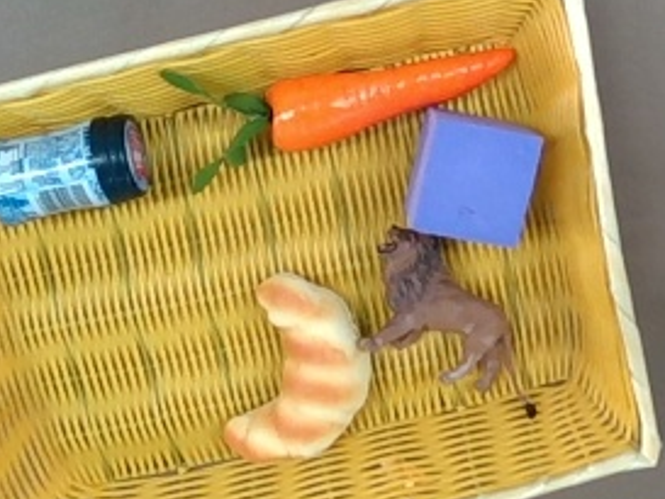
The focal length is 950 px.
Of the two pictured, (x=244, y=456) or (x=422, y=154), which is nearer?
(x=422, y=154)

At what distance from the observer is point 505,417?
57.7 cm

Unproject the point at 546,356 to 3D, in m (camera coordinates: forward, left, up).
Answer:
(0.575, -0.132, -0.066)

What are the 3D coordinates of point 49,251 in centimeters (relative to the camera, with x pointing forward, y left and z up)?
(58.4, 16.6, 0.0)

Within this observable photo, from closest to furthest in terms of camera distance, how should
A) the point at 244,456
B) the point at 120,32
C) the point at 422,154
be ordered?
the point at 422,154 < the point at 120,32 < the point at 244,456

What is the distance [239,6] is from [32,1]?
0.118 m

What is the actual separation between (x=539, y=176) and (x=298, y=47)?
16.2 cm

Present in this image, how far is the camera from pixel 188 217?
0.573m

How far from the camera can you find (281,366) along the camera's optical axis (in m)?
0.588

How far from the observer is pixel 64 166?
52.8cm

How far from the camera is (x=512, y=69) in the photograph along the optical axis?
0.538 meters

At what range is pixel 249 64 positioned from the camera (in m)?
0.519

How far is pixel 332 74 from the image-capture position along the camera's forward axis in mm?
532

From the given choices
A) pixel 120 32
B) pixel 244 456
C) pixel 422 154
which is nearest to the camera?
pixel 422 154

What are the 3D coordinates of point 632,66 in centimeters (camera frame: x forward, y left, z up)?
(53.4, -17.6, 10.7)

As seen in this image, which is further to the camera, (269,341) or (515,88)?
(269,341)

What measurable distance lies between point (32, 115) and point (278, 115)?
0.135 m

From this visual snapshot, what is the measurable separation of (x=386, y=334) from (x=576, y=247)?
0.397ft

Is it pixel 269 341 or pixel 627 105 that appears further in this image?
pixel 269 341

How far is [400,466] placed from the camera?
0.574m

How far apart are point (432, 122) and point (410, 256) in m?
0.079

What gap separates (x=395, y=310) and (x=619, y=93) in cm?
18.3

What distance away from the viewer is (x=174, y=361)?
1.945 ft
